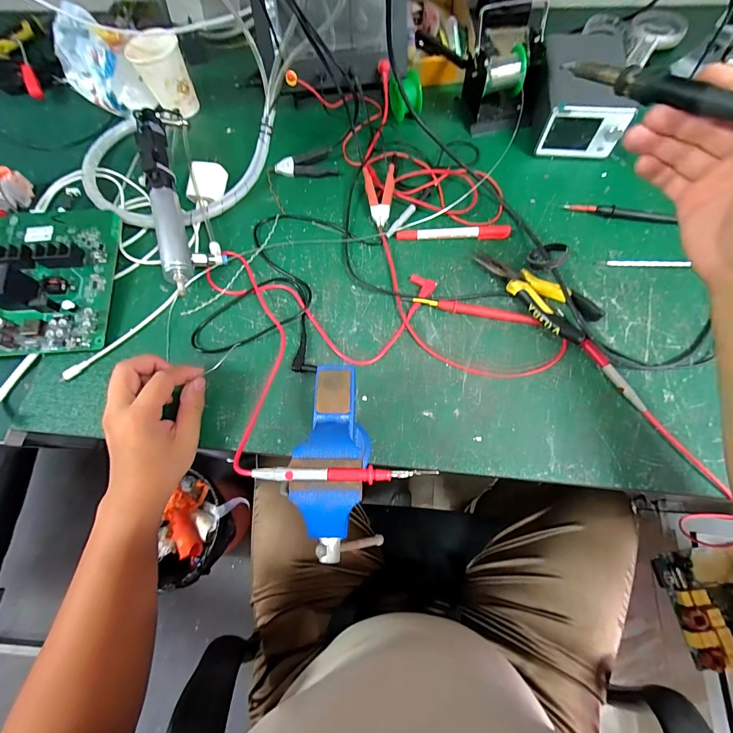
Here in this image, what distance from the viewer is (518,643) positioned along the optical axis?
1.489ft

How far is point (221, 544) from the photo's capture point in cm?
78.9

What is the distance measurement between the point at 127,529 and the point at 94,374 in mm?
185

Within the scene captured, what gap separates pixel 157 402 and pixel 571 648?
56.7cm

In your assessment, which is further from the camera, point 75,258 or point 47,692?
point 75,258

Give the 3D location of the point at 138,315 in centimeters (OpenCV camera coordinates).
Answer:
(-27.9, -6.2, 42.3)

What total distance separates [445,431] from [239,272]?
310 mm

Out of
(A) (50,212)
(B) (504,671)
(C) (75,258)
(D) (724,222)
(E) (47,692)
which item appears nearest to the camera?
(D) (724,222)

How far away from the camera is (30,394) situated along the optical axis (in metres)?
0.382

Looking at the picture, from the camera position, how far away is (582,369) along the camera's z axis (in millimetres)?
369

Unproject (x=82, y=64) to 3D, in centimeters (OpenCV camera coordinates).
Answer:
(-44.6, -47.4, 54.3)

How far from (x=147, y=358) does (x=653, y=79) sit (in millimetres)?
473

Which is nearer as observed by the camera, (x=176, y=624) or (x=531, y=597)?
(x=531, y=597)

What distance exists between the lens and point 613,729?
890 mm

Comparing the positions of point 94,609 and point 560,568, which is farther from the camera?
point 560,568

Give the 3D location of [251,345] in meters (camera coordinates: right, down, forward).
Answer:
(-0.130, -0.024, 0.392)

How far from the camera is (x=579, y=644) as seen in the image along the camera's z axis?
43.9cm

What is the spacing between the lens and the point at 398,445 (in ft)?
1.136

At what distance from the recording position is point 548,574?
479 mm

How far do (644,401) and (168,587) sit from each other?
0.883 m

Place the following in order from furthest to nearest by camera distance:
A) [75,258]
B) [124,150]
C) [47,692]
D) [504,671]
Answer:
[124,150]
[75,258]
[504,671]
[47,692]

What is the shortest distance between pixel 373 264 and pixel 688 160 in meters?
0.291

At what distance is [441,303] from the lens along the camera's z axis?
39.4 centimetres
